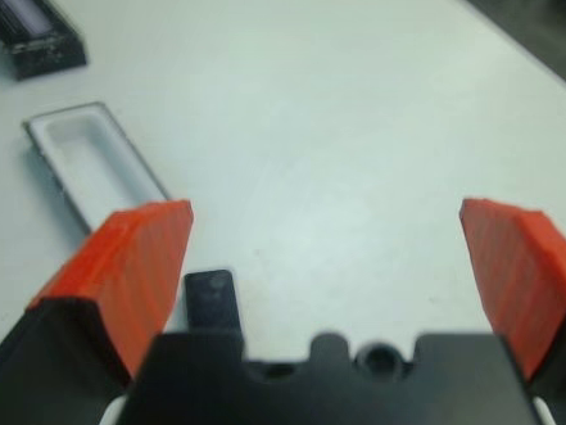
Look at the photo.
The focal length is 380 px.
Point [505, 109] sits 16.2 inches from the camera.
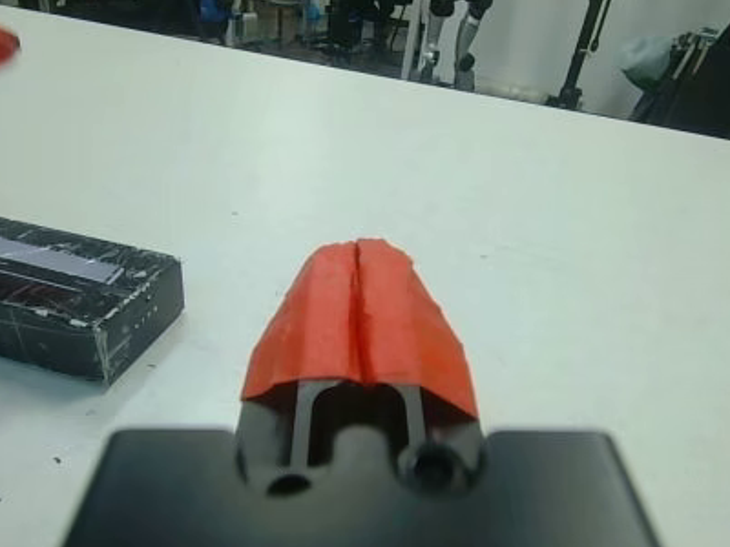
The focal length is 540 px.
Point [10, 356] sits 7.6 inches from the camera.
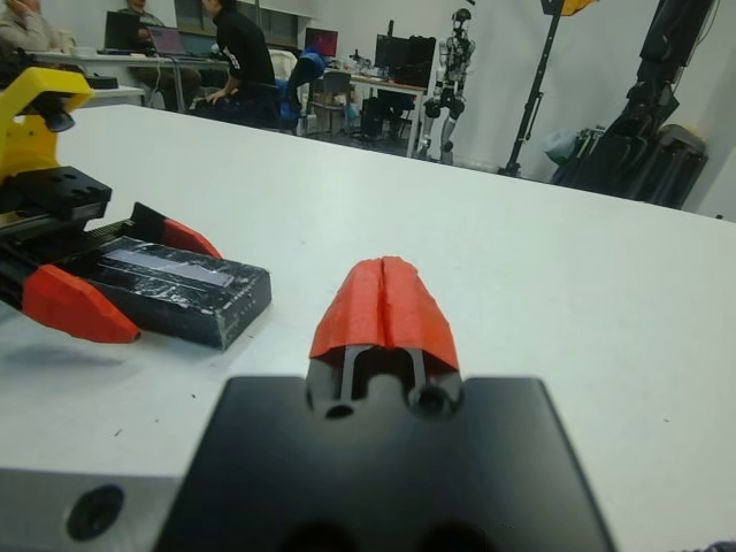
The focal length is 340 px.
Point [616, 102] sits 99.9 inches from the camera.
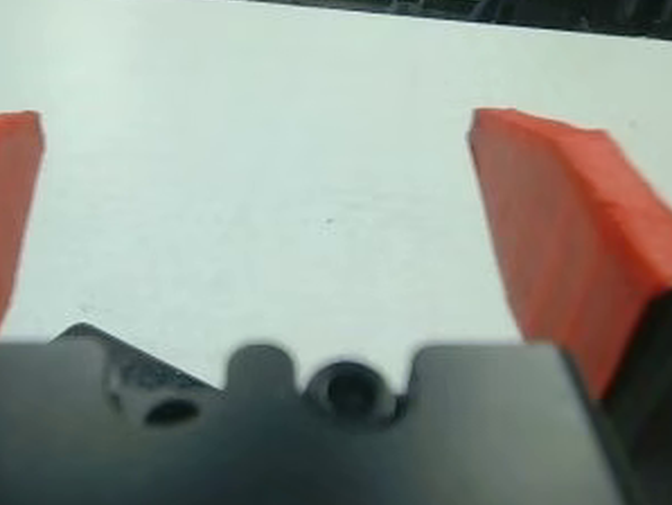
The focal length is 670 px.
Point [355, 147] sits 15.4 inches from the camera.
